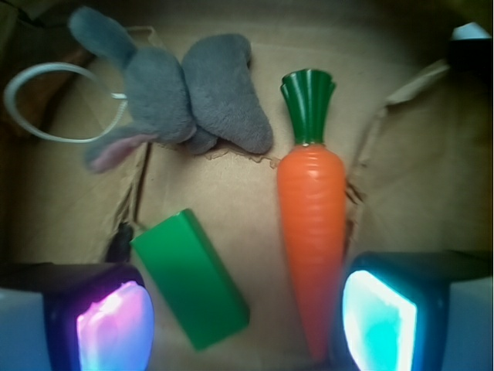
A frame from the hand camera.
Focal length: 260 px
[request] Width across the green block, please. No need to be exact.
[reply] 0.03 m
[request] Give me a length estimate for the green block. No need to be exact.
[reply] 0.06 m
[request] Guess how far the grey plush elephant is from the lens. No need to be exact.
[reply] 0.10 m
[request] The green block — depth? No need to be exact.
[reply] 0.11 m
